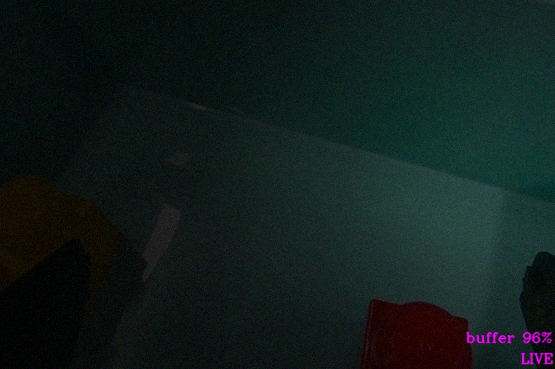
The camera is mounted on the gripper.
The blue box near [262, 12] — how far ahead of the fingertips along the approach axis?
11.5 centimetres
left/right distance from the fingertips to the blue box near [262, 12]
0.8 centimetres to the left
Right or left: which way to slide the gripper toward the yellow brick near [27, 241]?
Left
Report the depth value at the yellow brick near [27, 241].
18.0 centimetres
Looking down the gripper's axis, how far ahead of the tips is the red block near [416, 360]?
2.0 centimetres
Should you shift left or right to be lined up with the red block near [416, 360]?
Right
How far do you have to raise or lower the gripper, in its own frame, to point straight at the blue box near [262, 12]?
1.5 centimetres up
